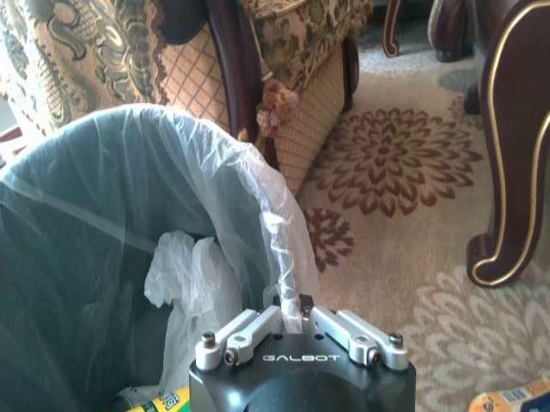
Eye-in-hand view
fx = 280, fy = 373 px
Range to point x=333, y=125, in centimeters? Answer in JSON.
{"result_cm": 106.1}
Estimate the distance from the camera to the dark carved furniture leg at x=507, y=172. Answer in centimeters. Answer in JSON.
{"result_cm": 46.3}
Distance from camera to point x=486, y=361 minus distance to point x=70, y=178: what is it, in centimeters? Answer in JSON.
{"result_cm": 26.5}
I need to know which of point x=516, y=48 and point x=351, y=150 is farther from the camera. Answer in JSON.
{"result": "point x=351, y=150"}
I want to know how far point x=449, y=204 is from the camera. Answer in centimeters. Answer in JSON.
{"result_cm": 74.8}
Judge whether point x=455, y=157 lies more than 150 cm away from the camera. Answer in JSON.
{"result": false}
